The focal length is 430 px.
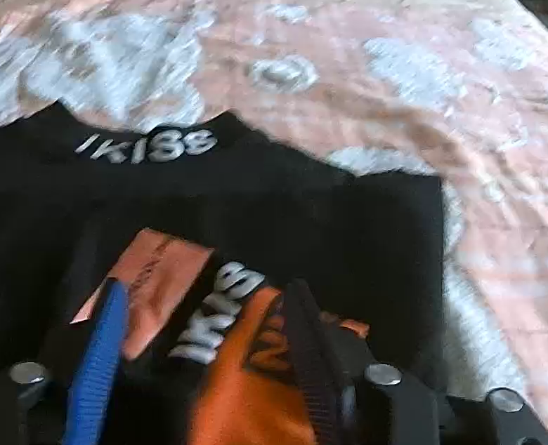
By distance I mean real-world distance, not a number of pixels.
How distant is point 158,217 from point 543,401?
226 millimetres

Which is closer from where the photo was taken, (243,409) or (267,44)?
(243,409)

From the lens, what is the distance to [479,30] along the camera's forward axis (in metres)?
0.493

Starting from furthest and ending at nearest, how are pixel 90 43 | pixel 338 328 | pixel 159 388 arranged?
1. pixel 90 43
2. pixel 159 388
3. pixel 338 328

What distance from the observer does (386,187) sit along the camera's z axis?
241mm

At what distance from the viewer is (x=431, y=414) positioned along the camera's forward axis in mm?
69

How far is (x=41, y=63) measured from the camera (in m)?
0.372

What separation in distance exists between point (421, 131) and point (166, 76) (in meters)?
0.220

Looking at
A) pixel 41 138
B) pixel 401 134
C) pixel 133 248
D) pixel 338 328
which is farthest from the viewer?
pixel 401 134

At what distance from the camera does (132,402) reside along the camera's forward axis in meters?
0.150

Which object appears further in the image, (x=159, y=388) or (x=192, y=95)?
(x=192, y=95)

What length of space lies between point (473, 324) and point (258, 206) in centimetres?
13.3

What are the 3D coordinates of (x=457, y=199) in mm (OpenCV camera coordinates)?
(120, -13, 264)

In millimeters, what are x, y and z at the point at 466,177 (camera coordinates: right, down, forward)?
(136, -29, 280)

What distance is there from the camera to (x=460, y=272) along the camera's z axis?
225 millimetres

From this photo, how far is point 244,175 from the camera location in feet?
0.836

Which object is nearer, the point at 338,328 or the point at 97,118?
the point at 338,328

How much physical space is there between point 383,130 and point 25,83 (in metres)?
0.326

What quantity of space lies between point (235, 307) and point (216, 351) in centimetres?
2.2

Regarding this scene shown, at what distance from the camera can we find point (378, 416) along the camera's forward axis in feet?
0.243

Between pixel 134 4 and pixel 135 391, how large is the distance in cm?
50.1

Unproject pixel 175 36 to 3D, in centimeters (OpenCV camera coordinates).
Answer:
(-9.9, -19.4, 41.1)

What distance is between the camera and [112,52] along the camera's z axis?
1.269ft
